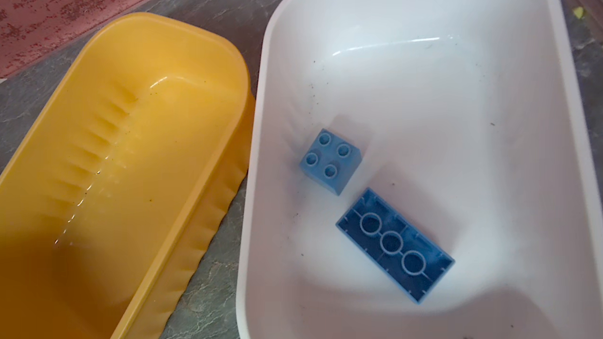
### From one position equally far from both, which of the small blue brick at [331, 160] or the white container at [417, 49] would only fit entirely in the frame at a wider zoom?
the white container

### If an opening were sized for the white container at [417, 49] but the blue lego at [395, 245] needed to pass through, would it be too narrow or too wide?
too wide

